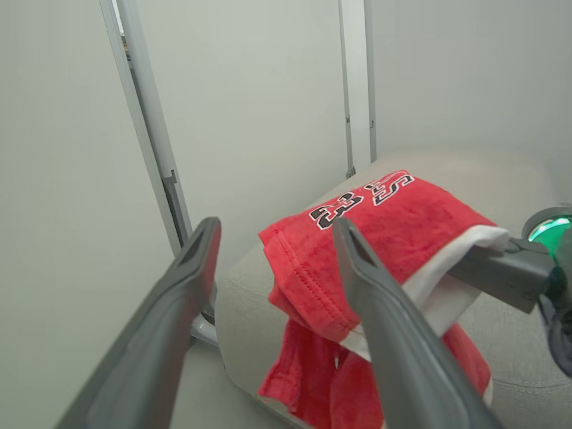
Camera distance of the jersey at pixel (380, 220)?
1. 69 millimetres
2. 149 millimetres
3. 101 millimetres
2

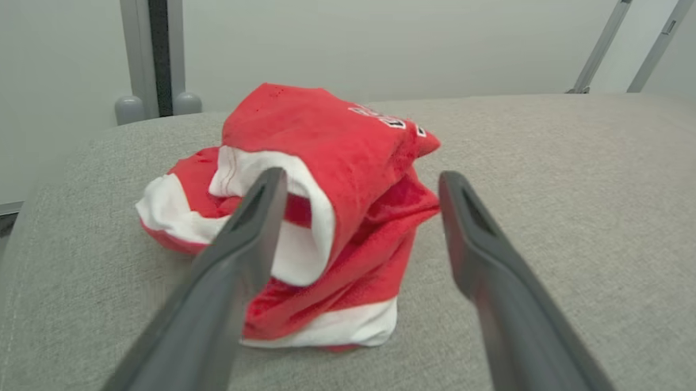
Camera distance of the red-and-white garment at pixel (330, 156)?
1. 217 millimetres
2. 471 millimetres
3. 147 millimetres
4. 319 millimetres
3

